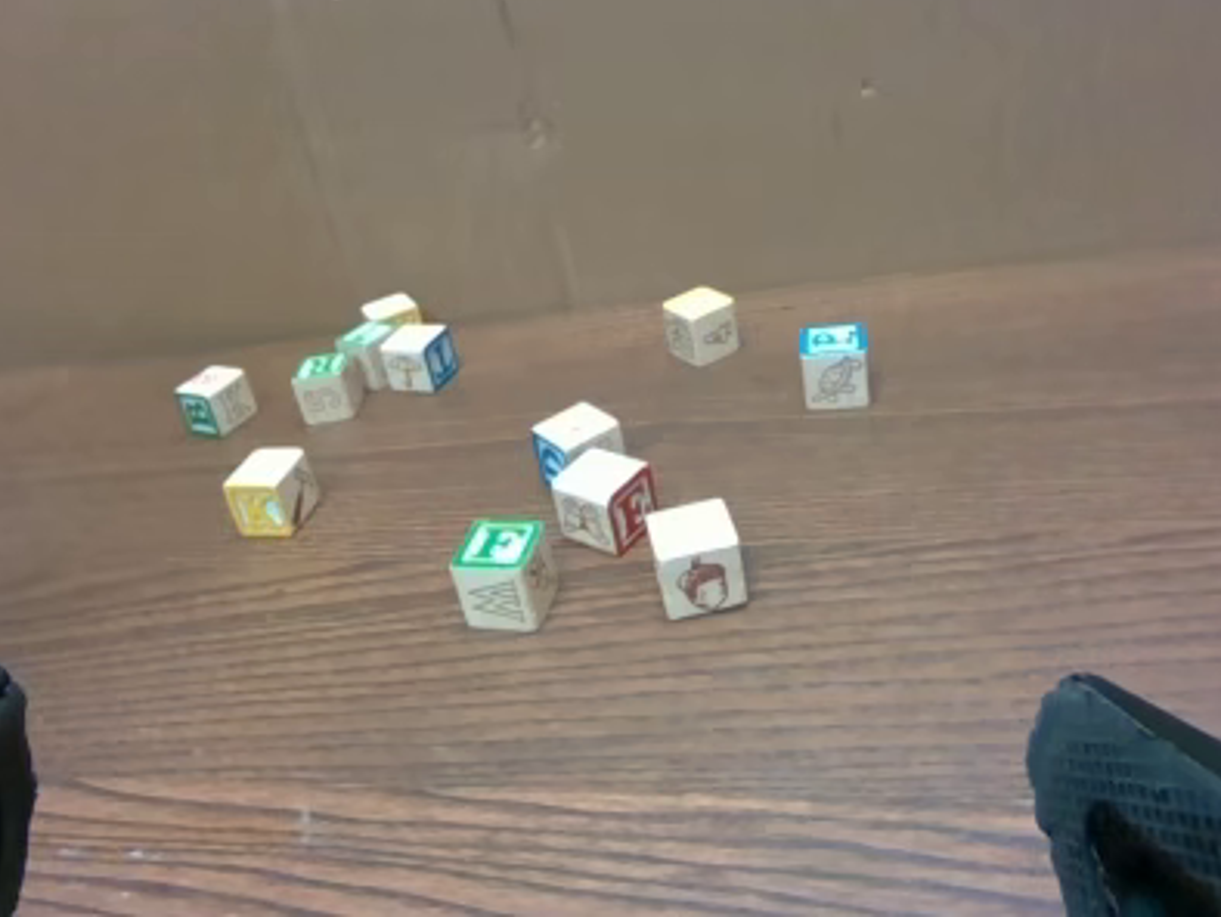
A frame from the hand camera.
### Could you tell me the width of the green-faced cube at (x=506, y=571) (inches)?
1.5 inches.

